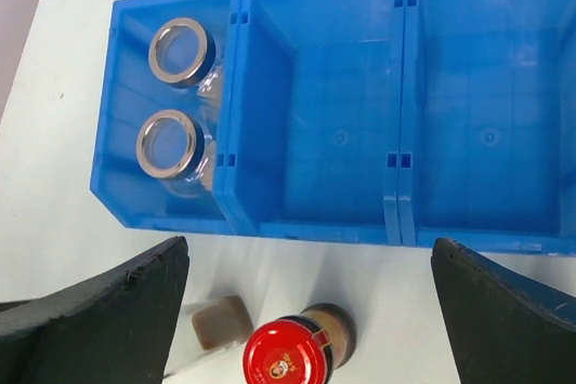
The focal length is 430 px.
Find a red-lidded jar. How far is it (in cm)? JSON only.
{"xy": [293, 353], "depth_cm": 31.3}
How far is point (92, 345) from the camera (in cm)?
8.6
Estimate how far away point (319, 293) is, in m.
0.451
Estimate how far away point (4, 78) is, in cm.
65.4
